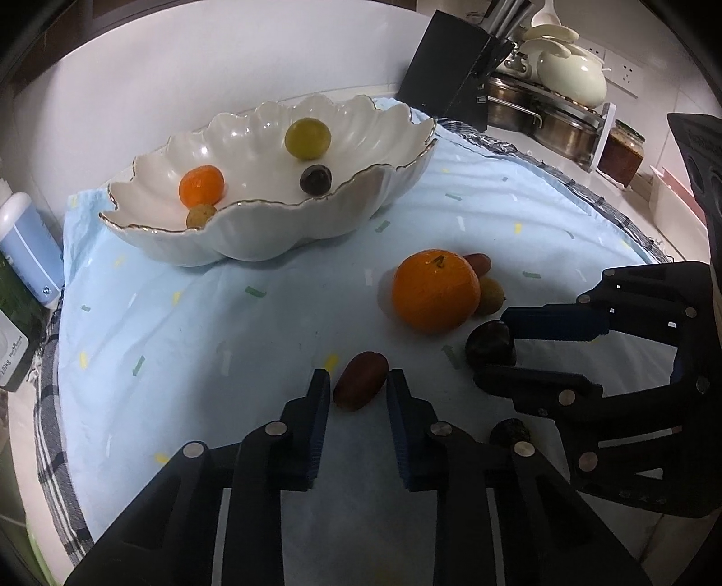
Prompt: Consider two claims. First: the dark chestnut-like fruit located at (491,344) is farther from the lens than the black knife block located at (445,88). Second: the black knife block located at (445,88) is farther from the lens than the dark chestnut-like fruit located at (491,344). Which one is correct, the first claim or the second claim?
Response: the second claim

Prompt: If a tool sweeps the dark chestnut-like fruit located at (491,344) rightward in the camera image, does the dark chestnut-like fruit located at (491,344) get closer to the red date?
Response: no

Prompt: If the arm drove the camera straight at either of the black knife block located at (445,88) or the red date at the same speed, which would leave less time to stop before impact?
Response: the red date

Prompt: To fix the centring error on the dark chestnut-like fruit located at (491,344), should the camera be rotated right or left?
Response: right

